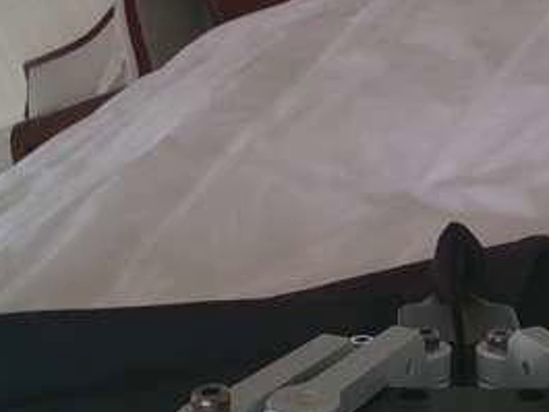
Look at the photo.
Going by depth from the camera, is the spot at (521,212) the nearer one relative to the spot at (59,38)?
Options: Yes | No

Yes

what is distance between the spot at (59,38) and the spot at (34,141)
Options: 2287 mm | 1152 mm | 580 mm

2287 mm

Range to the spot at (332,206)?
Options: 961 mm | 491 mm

491 mm

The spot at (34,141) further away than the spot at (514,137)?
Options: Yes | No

Yes

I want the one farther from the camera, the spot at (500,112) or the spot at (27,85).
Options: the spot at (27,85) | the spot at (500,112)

the spot at (27,85)

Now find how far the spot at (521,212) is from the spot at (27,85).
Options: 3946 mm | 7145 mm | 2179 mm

3946 mm

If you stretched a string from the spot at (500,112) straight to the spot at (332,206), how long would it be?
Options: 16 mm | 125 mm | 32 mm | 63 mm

125 mm

